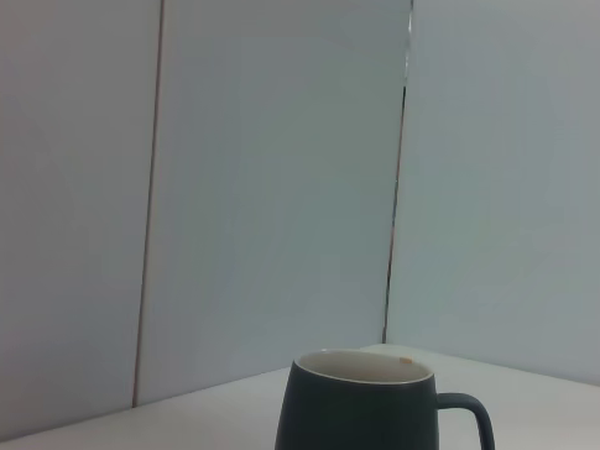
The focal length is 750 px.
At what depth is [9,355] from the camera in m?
0.518

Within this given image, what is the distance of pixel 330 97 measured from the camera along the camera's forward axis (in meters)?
0.791

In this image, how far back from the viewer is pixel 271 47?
70.3 centimetres

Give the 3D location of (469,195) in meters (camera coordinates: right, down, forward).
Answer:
(0.198, -0.034, 0.878)

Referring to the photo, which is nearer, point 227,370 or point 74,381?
point 74,381

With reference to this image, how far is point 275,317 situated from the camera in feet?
2.472

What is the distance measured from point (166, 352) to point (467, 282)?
39.5 cm

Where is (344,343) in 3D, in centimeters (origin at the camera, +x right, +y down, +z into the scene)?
(5.1, 13.6, 86.7)

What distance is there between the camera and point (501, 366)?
0.857 metres

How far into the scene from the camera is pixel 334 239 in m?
0.826

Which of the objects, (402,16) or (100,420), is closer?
(100,420)

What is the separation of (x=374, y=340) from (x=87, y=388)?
430mm

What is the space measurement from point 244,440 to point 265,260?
0.704ft

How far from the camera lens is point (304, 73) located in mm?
749

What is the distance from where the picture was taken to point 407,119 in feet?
3.042

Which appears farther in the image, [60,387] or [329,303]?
[329,303]

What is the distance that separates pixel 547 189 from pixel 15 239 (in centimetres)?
55.9

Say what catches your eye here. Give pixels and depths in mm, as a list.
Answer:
- grey cup (358,439): 382 mm
- pale panelled wall (272,141): 720 mm
